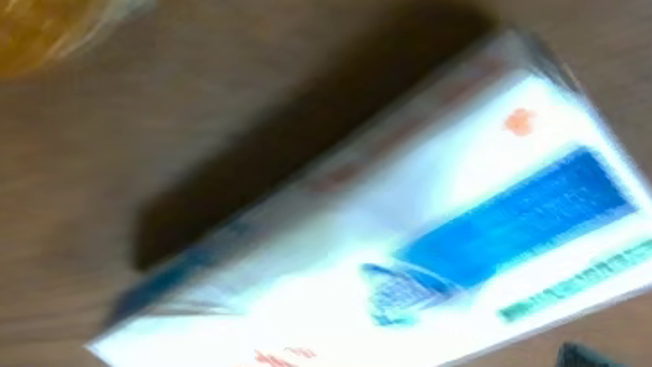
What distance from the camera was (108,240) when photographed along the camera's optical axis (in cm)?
16.0

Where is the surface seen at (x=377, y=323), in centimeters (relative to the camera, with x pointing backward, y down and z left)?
(-12.0, 2.8, -1.0)

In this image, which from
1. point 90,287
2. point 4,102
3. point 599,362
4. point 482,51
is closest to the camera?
point 599,362

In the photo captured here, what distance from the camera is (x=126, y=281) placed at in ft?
0.552

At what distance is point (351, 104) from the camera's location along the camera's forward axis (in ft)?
0.421

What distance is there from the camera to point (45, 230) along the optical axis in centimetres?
16.2

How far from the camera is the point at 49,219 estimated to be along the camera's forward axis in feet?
0.522

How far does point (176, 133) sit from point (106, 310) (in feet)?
0.234

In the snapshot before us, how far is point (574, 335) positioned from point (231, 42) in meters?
0.113

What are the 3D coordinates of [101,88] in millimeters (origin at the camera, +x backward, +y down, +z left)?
(-135, -23, 54)

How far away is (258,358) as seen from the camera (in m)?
0.132

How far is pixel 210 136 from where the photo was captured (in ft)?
0.452

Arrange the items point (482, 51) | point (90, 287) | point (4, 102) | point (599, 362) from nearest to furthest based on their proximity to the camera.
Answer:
point (599, 362) → point (482, 51) → point (4, 102) → point (90, 287)

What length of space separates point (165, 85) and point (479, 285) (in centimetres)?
8.0

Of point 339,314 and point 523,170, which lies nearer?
point 523,170

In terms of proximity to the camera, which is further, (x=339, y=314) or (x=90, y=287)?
(x=90, y=287)

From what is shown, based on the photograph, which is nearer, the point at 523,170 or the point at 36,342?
the point at 523,170

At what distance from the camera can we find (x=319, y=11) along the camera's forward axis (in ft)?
0.389

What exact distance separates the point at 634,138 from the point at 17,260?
0.549 ft

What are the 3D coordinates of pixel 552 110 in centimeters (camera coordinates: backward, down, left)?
(-9.3, -1.1, -3.5)

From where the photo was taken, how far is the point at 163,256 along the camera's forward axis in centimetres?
16.0

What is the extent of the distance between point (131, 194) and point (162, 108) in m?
0.028

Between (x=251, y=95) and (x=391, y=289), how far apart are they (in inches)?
2.06
